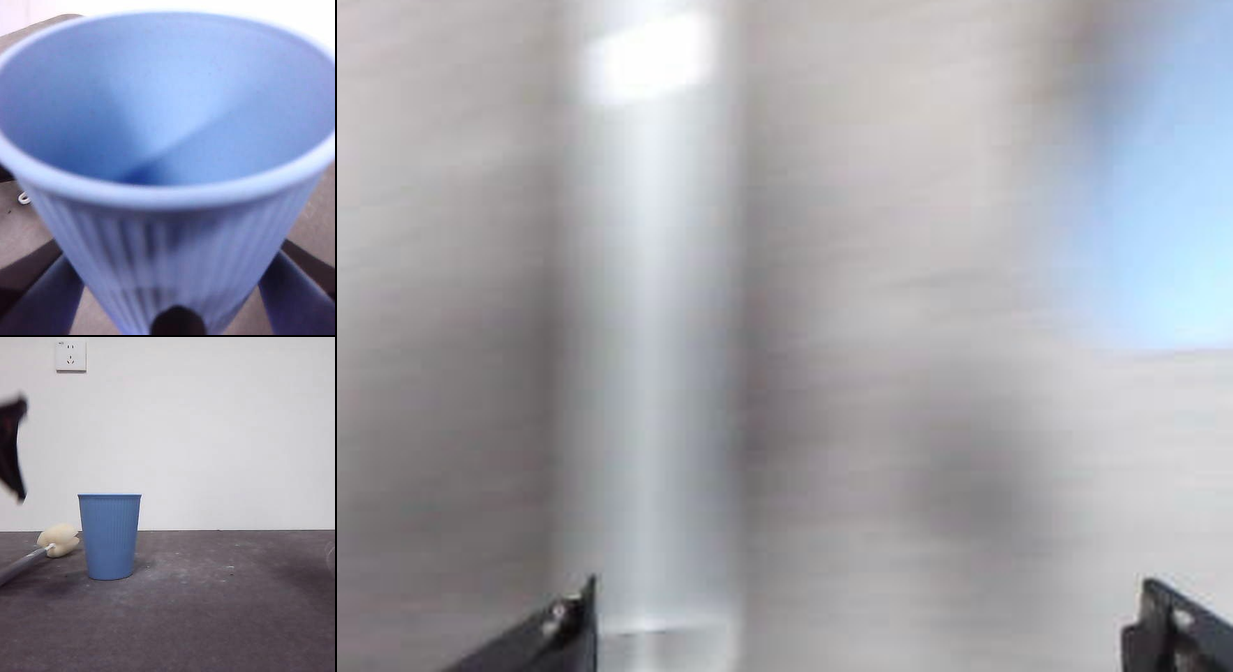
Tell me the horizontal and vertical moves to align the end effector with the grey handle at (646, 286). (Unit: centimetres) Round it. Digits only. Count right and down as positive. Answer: (-5, -1)
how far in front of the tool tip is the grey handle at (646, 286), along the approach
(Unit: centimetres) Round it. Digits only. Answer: 12
